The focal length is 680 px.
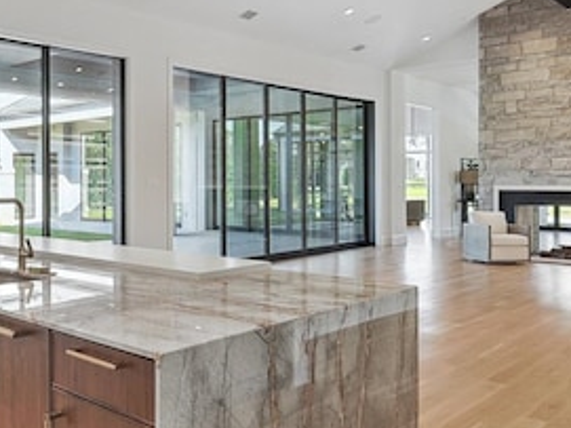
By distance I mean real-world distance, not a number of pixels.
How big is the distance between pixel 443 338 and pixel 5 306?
416 centimetres

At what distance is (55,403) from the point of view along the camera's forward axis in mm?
1738

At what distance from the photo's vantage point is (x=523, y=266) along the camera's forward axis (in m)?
10.2

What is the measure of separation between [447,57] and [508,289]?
543 centimetres

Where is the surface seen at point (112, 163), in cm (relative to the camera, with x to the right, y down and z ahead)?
(-195, -57, 740)

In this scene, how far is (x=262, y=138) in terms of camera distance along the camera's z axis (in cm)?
984

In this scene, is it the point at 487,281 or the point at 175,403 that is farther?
the point at 487,281

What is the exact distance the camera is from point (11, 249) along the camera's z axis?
334 cm

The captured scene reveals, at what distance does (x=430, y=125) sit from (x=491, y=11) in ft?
12.7

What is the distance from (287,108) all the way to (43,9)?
4651mm

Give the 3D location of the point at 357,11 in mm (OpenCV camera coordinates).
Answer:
(906, -2730, 9393)

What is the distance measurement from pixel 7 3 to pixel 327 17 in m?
4.59

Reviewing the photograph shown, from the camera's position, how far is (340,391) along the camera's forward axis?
2121 mm

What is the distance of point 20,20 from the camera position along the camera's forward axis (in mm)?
6140

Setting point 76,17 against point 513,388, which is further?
point 76,17

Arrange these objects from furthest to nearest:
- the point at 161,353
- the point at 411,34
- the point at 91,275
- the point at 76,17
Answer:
the point at 411,34 → the point at 76,17 → the point at 91,275 → the point at 161,353

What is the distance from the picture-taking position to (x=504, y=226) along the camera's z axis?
10.5m

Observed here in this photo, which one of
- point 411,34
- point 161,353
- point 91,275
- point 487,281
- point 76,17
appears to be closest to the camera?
point 161,353

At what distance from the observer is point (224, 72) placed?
8.83m

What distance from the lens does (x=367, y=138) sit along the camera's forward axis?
12268 millimetres

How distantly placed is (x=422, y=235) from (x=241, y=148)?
22.0ft

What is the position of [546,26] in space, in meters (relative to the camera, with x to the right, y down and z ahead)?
(3.78, -2.83, 11.05)

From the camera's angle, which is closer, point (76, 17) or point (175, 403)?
point (175, 403)
